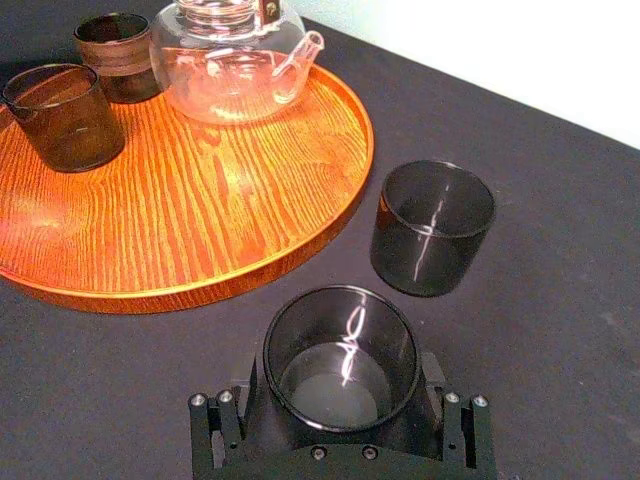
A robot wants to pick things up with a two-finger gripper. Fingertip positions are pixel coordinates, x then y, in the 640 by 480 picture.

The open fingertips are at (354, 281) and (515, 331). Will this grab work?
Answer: No

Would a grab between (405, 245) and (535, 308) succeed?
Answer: No

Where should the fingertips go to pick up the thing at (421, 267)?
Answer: [[361, 210], [498, 251]]

